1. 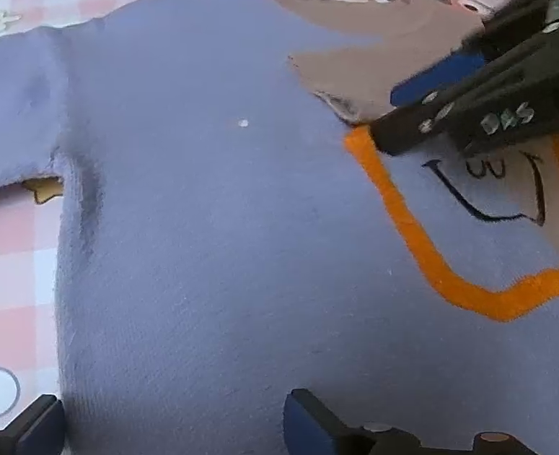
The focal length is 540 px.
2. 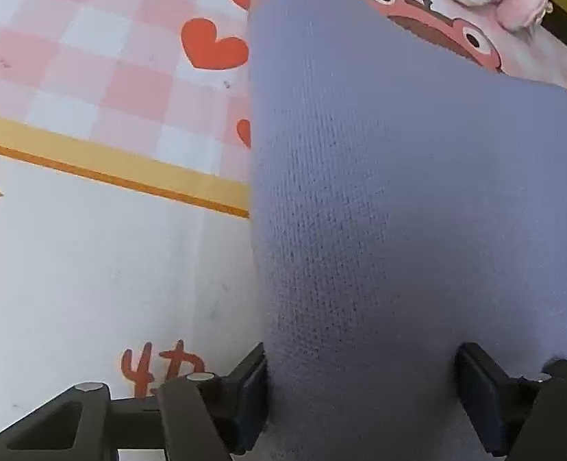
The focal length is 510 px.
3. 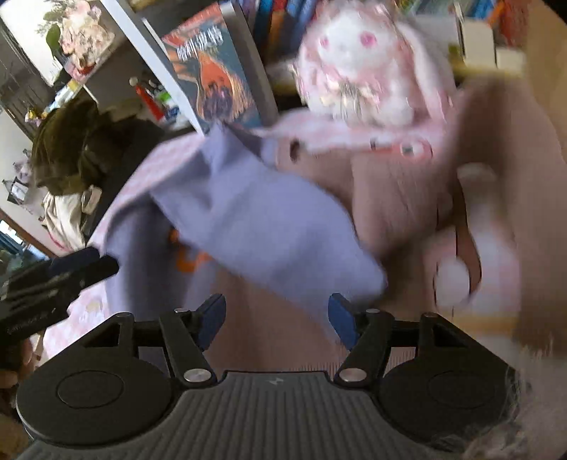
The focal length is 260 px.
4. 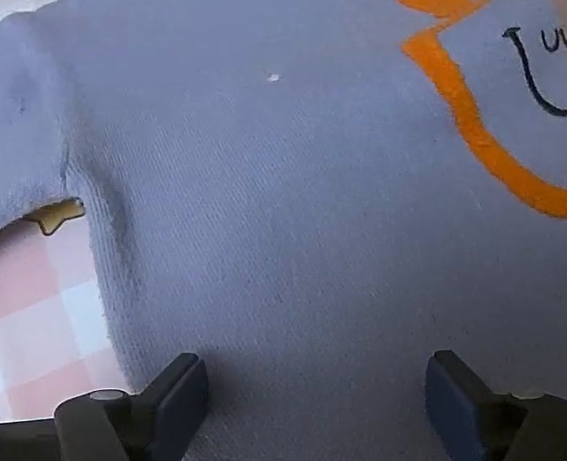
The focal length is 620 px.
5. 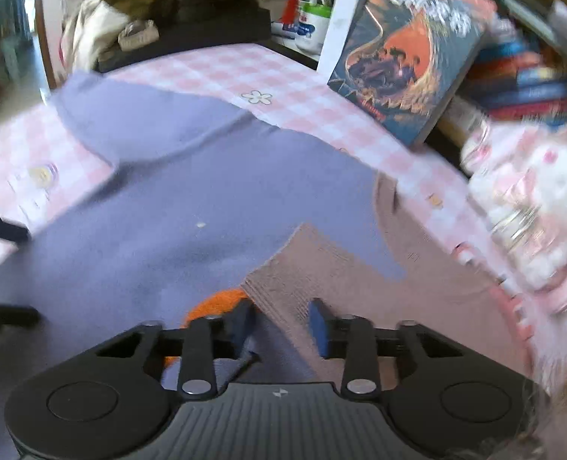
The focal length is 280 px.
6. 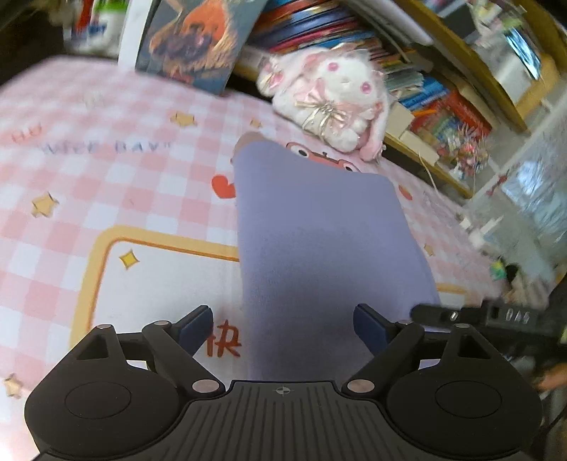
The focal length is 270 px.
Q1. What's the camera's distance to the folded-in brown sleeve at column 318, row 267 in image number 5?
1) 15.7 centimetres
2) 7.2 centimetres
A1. 1

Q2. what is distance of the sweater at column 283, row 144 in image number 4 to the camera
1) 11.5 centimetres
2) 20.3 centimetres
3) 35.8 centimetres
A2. 2

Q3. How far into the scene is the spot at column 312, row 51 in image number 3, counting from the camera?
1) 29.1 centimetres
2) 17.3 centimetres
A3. 1

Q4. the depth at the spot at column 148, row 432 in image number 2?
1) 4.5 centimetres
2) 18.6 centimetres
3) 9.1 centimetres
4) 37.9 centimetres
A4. 3

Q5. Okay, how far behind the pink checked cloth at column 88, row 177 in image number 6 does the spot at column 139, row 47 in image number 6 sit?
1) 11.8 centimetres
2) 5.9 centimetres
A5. 1

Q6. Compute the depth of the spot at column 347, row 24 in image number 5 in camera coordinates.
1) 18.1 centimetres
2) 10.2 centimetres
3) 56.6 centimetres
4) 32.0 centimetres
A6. 4

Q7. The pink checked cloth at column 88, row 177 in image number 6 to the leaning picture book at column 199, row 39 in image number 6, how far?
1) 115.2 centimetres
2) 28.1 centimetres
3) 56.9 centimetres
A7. 2

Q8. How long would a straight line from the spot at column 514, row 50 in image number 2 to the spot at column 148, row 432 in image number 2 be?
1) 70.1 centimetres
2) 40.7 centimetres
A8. 2

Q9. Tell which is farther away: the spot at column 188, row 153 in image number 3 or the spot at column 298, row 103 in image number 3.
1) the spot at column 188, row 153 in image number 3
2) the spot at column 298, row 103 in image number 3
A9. 1

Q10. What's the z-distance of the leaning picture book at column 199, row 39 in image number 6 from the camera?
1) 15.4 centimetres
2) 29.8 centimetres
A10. 2

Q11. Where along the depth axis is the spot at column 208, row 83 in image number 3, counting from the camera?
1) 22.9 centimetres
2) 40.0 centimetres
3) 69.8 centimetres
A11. 2

